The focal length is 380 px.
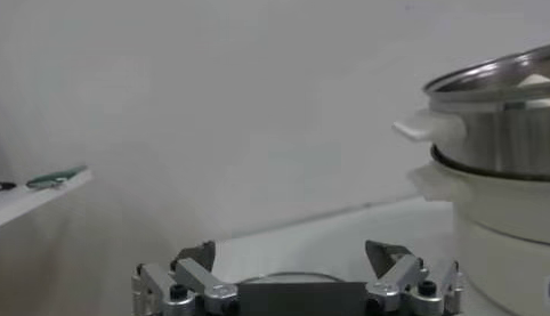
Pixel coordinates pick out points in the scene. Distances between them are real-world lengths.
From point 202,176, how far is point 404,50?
42.6 centimetres

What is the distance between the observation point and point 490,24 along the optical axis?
62.0cm

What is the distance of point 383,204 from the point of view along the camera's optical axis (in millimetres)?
699

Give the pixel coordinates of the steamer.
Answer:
(542, 118)

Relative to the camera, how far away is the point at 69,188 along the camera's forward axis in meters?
0.533

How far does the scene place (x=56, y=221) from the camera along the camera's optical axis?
0.752 meters

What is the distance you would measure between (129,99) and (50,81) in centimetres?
15.3

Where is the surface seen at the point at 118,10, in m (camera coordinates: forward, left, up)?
(0.653, 0.276, 0.258)

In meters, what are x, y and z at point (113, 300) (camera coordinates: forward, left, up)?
(0.786, 0.343, -0.302)

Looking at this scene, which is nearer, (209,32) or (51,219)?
(209,32)

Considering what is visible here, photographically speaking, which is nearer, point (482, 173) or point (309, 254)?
point (482, 173)

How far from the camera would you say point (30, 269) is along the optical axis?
781 mm

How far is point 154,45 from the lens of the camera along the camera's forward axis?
0.663 m

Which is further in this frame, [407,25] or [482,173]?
[407,25]

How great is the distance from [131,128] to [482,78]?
0.577m

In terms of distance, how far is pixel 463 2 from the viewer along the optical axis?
2.017 feet

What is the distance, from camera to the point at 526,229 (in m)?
0.299

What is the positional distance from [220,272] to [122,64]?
15.98 inches
